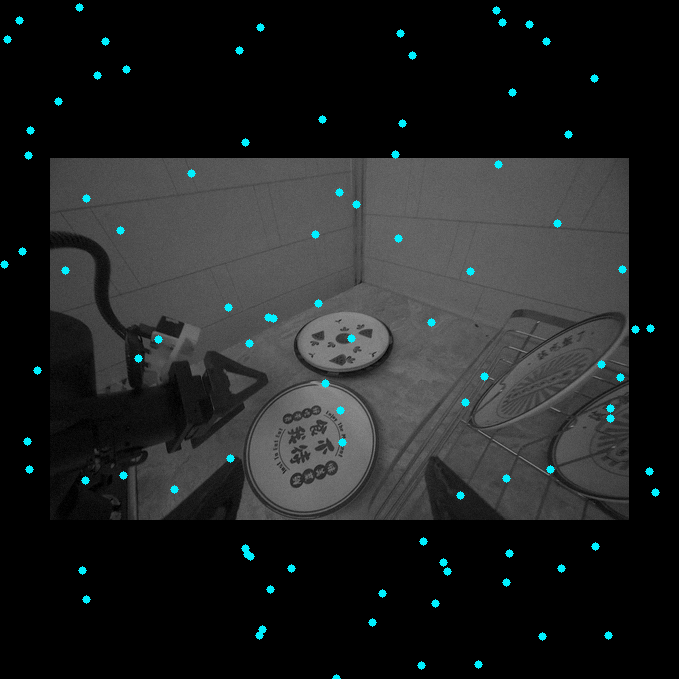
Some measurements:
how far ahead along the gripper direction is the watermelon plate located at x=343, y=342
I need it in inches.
14.4 in.
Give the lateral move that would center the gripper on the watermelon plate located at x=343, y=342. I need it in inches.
Right: 1.5 in.
